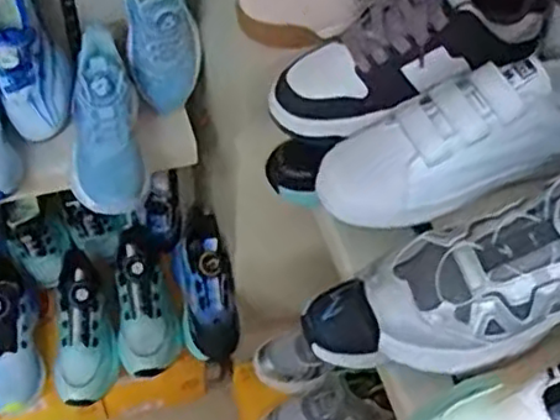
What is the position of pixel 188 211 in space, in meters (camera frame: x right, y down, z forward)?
(-0.158, 0.004, 1.269)

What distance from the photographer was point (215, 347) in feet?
4.055

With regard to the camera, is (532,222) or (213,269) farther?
(213,269)

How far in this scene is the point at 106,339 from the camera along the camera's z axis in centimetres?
115.3

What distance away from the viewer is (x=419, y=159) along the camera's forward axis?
0.558 meters

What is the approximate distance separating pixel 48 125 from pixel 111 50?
0.461 ft

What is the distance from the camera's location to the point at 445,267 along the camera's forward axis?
497 millimetres

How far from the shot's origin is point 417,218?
57.8cm

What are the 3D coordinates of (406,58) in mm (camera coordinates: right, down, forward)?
(95, -114, 598)

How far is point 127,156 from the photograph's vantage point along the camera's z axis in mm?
916

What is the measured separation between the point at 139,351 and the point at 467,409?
80.2 centimetres

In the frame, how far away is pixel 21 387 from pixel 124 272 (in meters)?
0.247

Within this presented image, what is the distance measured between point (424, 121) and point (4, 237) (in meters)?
0.803

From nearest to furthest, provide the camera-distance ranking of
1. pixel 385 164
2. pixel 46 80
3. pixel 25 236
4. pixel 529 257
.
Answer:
1. pixel 529 257
2. pixel 385 164
3. pixel 46 80
4. pixel 25 236

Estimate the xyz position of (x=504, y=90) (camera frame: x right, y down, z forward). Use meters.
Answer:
(0.155, -0.081, 0.547)

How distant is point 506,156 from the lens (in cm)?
57.4

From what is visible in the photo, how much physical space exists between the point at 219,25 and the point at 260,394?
56.3cm

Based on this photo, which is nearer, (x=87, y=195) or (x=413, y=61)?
(x=413, y=61)

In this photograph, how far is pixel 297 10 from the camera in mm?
732

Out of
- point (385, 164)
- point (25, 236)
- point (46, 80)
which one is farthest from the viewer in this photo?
point (25, 236)

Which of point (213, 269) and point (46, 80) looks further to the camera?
point (213, 269)

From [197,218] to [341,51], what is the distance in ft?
2.326

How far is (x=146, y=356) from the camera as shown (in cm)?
116.3
